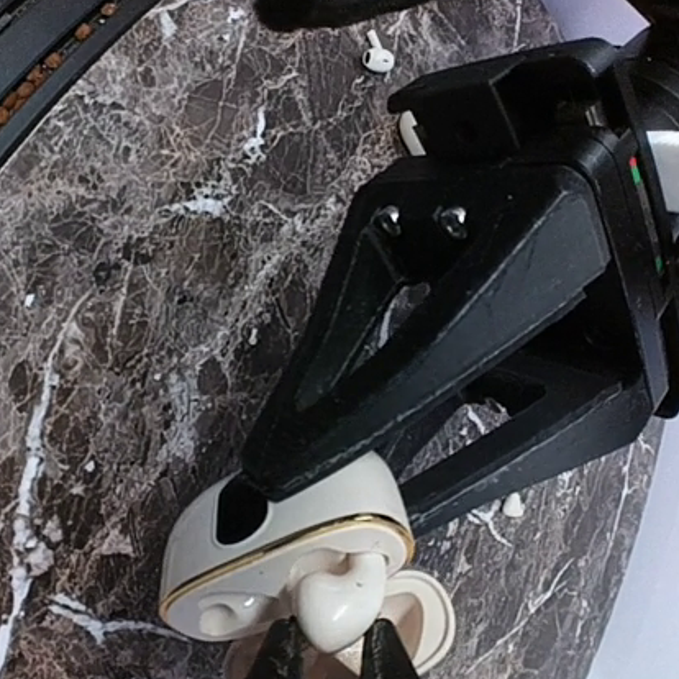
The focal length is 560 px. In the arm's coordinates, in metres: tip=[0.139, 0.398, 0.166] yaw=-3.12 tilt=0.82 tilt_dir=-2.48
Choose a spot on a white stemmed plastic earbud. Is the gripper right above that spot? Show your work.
White stemmed plastic earbud: pixel (335, 606)
Spot straight below the gripper: (280, 614)
Error right in the image ≈ -0.003 m
Error up in the image ≈ 0.010 m
Image right, in the arm's axes = (cos(yaw), sin(yaw)) = (cos(-3.12), sin(-3.12)) = (-1.000, -0.022)
Image up, in the arm's axes = (-sin(yaw), cos(yaw)) = (0.022, -1.000)
Move = error right * image right + error up * image up = -0.003 * (-1.000, -0.022) + 0.010 * (0.022, -1.000) = (0.003, -0.010) m
New position = tip + move = (0.139, 0.398) + (0.003, -0.010) = (0.142, 0.388) m
Distance to move = sqrt(0.003^2 + (-0.010)^2) = 0.010 m
Lined up (within 0.02 m)? 0.010 < 0.02, so yes
